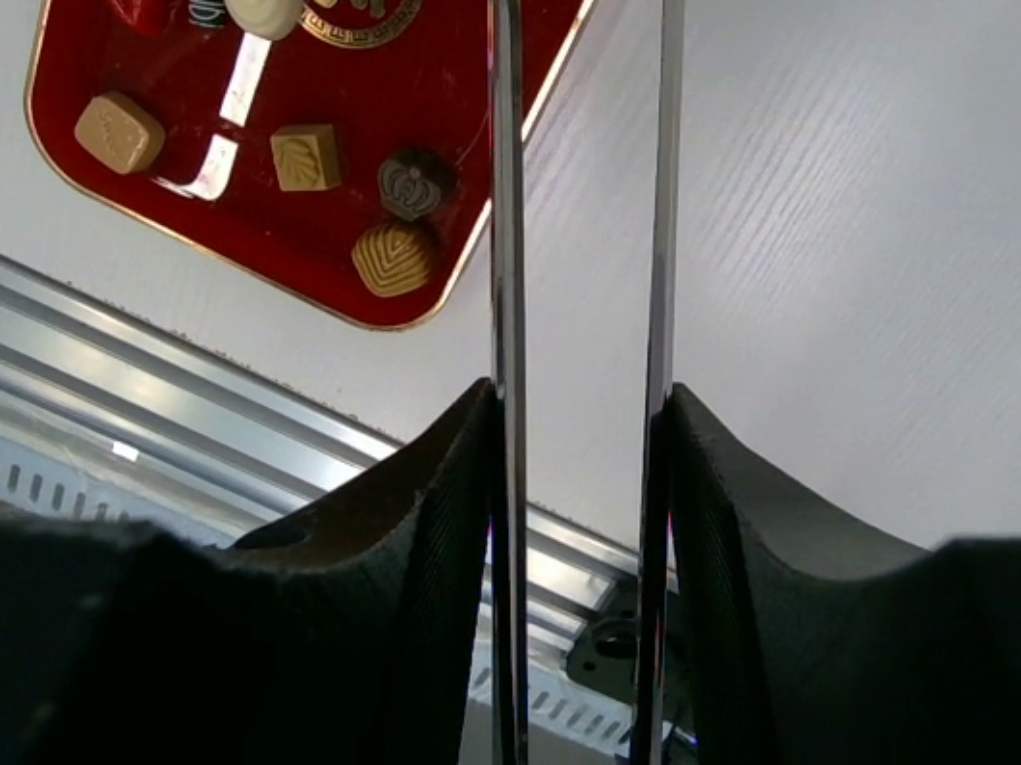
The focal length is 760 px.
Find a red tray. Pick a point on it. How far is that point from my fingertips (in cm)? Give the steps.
Where the fingertips would meet: pixel (580, 392), depth ≈ 14.9 cm
Red tray: pixel (413, 91), depth ≈ 27.8 cm
Forward = object depth - fingertip depth = 27.8 - 14.9 = 12.9 cm
Right of the fingertips ≈ -6.4 cm
Down from the fingertips ≈ -9.6 cm
Distance = sqrt(forward^2 + right^2 + down^2) = sqrt(12.9^2 + (-6.4)^2 + (-9.6)^2) = 17.3 cm
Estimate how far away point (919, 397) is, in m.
0.316
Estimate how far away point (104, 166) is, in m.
0.287
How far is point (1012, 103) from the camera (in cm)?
26.8
